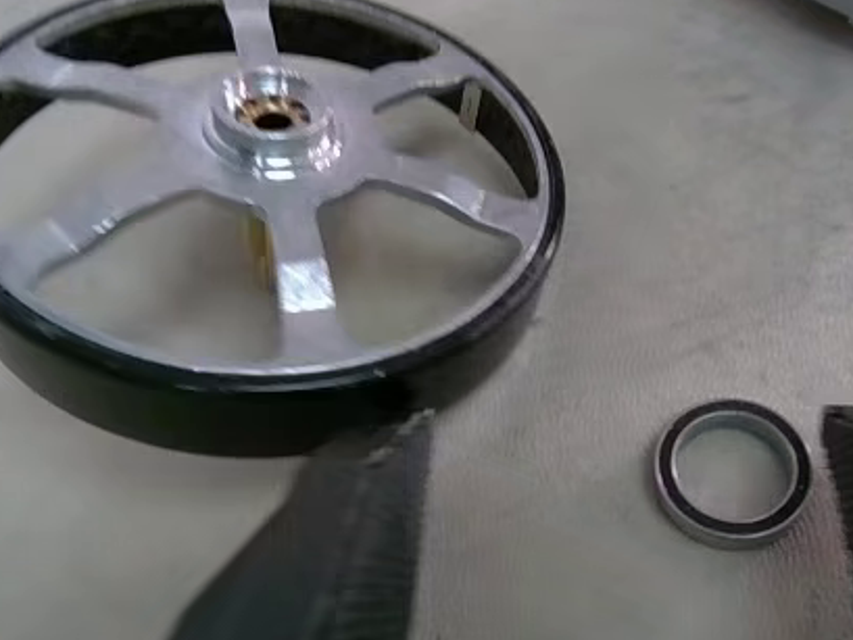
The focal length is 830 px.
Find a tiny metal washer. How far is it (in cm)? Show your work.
Pixel: (728, 413)
Edges: (653, 475), (810, 475)
Size in pixels = 810 - 653 = 157 px
True size ≈ 2.1 cm
Distance from the camera = focal length × true size / size in pixels = 830 × 2.1 / 157 = 11.1 cm
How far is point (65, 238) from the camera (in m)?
0.10
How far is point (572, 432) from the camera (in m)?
0.12
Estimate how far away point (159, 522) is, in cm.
11.1
